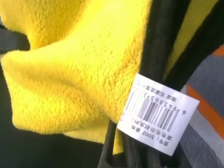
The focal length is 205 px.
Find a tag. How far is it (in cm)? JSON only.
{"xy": [160, 113], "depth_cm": 7.7}
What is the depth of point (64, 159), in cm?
34.9
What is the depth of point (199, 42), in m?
0.084
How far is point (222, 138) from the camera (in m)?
0.199
